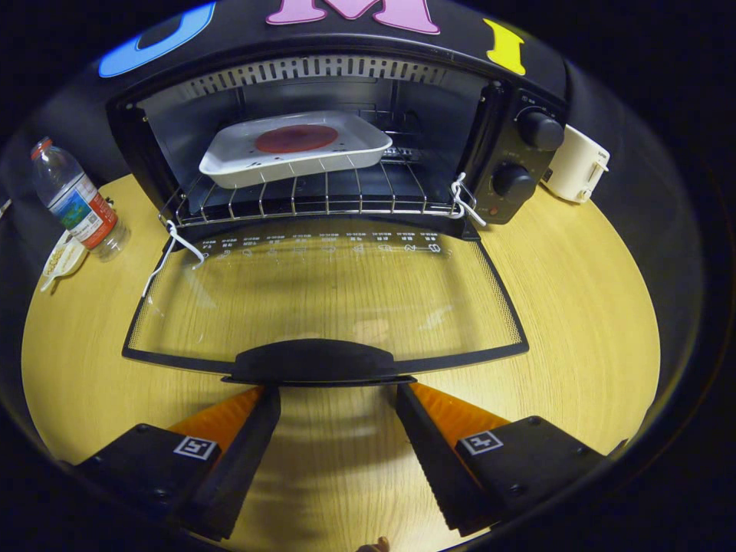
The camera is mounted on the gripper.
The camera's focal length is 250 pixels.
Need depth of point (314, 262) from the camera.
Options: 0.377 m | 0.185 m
0.185 m
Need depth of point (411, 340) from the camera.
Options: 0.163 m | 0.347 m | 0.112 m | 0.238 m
0.163 m
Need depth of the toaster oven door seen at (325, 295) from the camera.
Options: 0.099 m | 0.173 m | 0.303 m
0.173 m
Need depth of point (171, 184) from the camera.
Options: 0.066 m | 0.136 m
0.136 m
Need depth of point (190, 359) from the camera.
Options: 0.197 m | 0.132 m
0.132 m
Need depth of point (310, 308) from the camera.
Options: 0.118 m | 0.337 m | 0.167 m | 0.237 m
0.167 m
